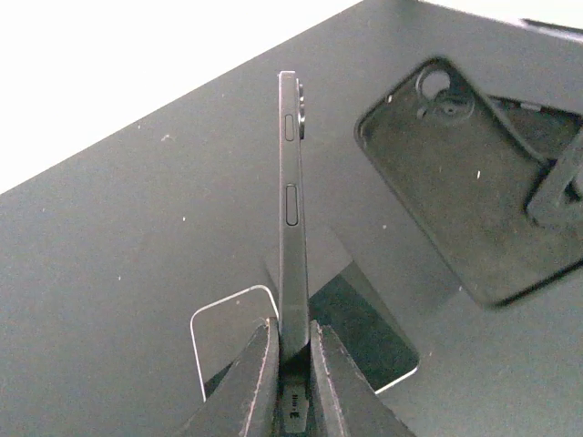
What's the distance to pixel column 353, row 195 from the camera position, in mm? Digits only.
358
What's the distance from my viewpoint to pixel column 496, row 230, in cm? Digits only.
20.3
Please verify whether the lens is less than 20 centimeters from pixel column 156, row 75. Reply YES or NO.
NO
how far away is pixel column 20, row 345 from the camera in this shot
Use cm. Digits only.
32.0
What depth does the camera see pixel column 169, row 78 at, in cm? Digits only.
51.5
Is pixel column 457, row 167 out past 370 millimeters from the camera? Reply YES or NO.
NO
